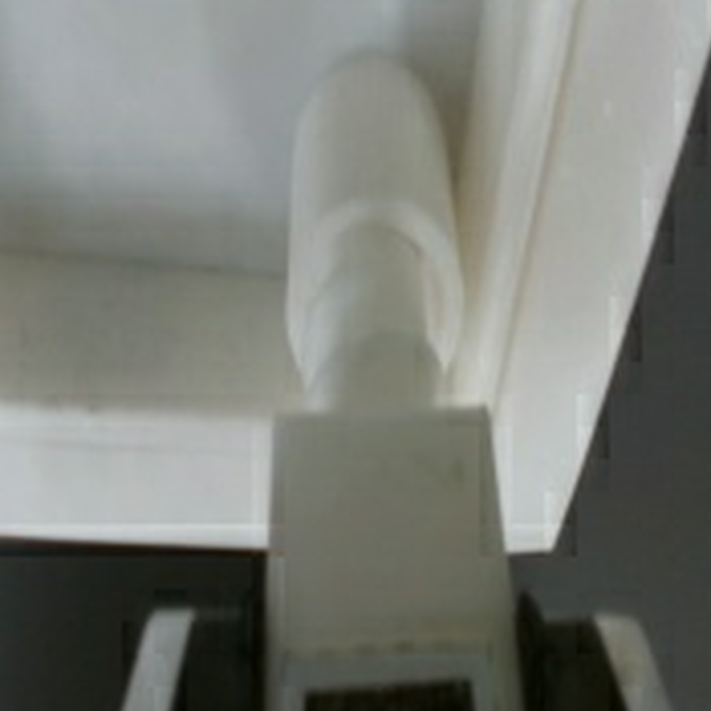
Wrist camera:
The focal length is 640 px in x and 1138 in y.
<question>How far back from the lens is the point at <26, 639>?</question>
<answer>approximately 22.2cm</answer>
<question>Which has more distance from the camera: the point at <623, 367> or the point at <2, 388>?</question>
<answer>the point at <623, 367></answer>
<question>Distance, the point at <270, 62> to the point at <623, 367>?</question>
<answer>approximately 10.3cm</answer>
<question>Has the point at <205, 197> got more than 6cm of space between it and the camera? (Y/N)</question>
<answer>Y</answer>
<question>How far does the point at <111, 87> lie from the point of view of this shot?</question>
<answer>approximately 13.0cm</answer>
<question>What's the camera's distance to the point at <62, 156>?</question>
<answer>approximately 13.7cm</answer>
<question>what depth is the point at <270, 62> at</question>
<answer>approximately 12.9cm</answer>
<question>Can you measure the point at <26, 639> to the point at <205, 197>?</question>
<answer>approximately 13.5cm</answer>
